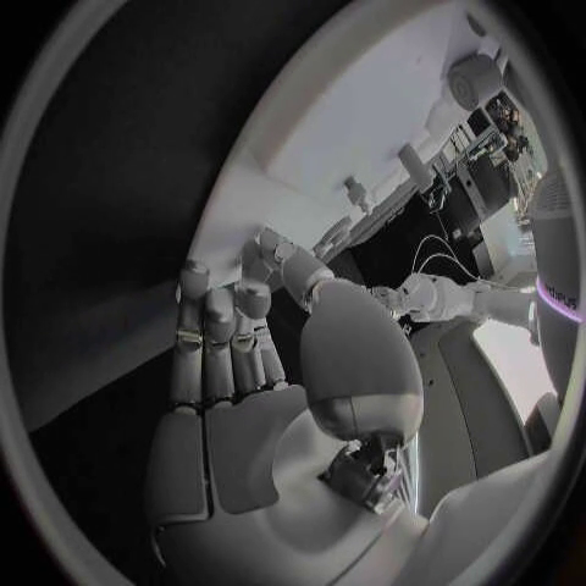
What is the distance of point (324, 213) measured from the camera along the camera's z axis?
0.563 feet

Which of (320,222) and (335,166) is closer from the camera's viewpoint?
(335,166)

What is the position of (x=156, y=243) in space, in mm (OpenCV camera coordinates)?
(-69, -20, 68)

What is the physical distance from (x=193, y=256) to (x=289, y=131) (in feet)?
0.257

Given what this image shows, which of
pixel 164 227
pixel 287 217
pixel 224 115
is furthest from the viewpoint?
pixel 287 217

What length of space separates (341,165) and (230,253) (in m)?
0.089

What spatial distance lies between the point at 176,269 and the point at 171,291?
0.080 feet

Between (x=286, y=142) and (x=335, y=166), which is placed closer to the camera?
(x=286, y=142)

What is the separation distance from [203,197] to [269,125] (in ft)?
0.141

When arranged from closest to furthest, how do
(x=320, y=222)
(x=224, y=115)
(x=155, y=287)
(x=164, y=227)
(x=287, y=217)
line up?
1. (x=224, y=115)
2. (x=164, y=227)
3. (x=155, y=287)
4. (x=287, y=217)
5. (x=320, y=222)

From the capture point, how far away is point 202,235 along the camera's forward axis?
0.266ft

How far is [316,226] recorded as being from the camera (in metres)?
0.197

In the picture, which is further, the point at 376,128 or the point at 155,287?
the point at 155,287

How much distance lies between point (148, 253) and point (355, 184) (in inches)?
5.18

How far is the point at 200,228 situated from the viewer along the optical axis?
78 millimetres

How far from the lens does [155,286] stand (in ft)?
0.299

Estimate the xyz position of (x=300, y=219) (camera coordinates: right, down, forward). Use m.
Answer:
(0.012, -0.054, 0.148)

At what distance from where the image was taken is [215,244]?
3.78 inches

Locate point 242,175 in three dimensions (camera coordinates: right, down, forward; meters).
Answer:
(-0.021, -0.042, 0.066)

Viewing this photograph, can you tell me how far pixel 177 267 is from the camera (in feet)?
0.317

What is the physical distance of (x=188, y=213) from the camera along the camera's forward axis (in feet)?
0.231

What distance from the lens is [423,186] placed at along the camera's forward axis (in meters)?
0.103

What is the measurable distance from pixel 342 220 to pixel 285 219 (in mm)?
152
